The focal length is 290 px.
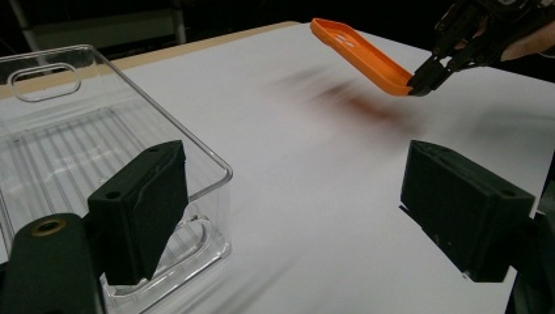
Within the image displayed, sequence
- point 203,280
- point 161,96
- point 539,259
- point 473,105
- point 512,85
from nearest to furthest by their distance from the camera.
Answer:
point 539,259 < point 203,280 < point 161,96 < point 473,105 < point 512,85

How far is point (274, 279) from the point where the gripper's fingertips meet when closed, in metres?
0.111

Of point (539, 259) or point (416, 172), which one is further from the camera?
point (416, 172)

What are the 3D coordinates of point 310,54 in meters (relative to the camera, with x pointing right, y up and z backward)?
(0.061, 0.187, -0.517)

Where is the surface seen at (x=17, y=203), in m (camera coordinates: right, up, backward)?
(-0.203, -0.036, -0.220)

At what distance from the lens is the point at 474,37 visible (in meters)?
0.267

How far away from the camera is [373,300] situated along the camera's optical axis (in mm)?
182

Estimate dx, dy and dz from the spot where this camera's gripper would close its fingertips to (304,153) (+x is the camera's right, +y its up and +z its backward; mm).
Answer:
(18, 5, -182)

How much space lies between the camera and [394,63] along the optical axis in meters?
0.357

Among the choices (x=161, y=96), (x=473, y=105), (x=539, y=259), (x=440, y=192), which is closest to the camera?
(x=539, y=259)

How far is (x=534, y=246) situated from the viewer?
6.4cm

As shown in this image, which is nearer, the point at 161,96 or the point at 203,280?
the point at 203,280

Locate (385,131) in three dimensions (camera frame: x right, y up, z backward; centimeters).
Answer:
(12.8, 3.0, -33.6)

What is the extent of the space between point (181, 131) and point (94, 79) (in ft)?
0.684

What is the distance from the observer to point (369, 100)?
0.395 meters

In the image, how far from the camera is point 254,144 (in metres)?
0.300

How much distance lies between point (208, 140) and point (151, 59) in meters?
0.295

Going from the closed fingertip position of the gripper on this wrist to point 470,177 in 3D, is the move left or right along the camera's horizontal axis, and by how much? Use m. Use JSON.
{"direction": "right", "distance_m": 0.042}

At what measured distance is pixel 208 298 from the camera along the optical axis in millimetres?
176

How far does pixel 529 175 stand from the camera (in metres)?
0.289

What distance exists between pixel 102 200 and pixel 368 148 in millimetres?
280

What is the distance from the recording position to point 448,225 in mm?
82

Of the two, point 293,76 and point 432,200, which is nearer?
point 432,200

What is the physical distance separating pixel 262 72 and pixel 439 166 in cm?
38.7

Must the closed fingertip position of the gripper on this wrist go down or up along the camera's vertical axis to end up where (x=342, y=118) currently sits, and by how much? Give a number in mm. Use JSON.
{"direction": "up", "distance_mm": 50}

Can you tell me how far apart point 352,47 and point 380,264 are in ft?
0.909

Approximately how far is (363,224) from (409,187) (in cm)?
13.9
